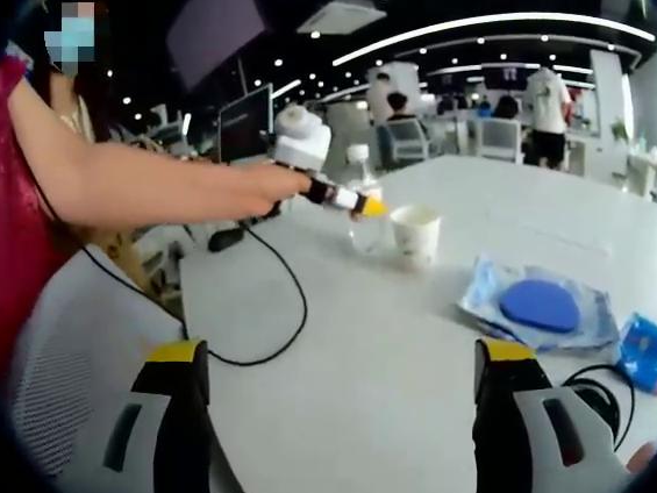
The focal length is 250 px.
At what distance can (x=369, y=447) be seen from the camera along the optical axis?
149 millimetres

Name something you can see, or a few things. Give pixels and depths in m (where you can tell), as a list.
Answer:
- clear packet (542, 307)
- cup (416, 235): 0.303 m
- coiled black cable (594, 394)
- bottle (363, 227)
- black cord (305, 304)
- small blue wrapper (652, 351)

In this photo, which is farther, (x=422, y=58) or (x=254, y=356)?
(x=422, y=58)

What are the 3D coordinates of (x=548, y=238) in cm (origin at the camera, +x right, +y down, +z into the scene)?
(39.5, -0.8, 31.4)

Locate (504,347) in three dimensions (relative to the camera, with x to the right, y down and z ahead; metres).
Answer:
(0.076, 0.045, 0.082)

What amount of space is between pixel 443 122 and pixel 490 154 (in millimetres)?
1386

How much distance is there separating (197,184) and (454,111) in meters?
3.641

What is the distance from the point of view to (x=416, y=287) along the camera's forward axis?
31.2 centimetres

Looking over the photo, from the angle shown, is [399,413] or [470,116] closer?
[399,413]

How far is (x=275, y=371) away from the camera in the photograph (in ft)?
0.783

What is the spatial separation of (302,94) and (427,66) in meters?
2.859

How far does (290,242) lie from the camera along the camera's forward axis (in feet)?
1.688

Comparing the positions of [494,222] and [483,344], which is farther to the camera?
[494,222]

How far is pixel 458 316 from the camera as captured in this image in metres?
0.250

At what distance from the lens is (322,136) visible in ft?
0.951

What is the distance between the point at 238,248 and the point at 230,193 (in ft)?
0.998

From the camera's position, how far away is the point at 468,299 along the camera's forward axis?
24.8cm

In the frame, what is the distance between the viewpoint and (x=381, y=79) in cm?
287.5
